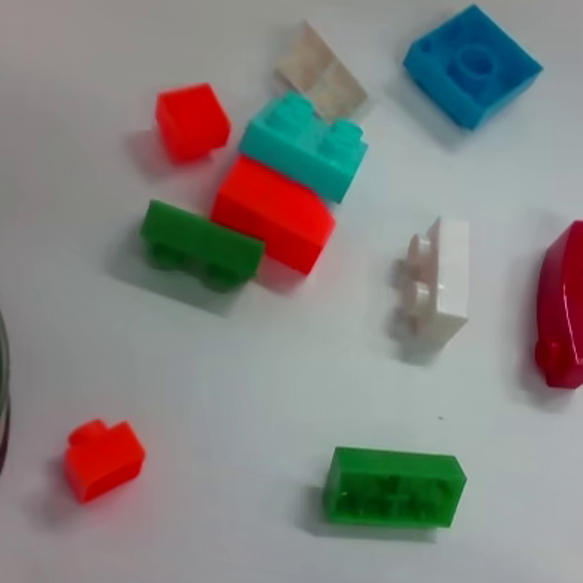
Question: How wide does the small red block located at (106, 456) measure (millimeters)?
Answer: About 17 mm across.

Question: Width of the teal block located at (319, 154) please. Answer in millimeters.
Answer: Somewhere near 30 mm.

Question: hey which is further back, the small red block located at (106, 456) or the teal block located at (319, 154)
Answer: the teal block

